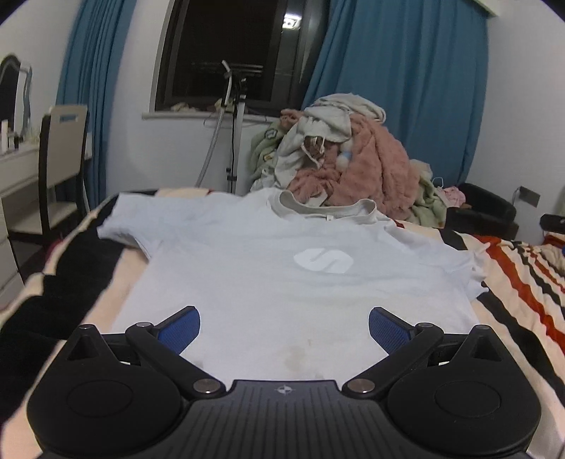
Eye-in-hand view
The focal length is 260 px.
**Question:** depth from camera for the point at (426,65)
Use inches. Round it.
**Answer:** The point at (426,65) sits about 51 in away.

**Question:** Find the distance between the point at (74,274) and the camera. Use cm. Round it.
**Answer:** It's 25 cm away.

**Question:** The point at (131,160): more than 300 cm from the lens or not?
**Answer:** No

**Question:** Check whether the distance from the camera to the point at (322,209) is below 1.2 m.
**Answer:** Yes

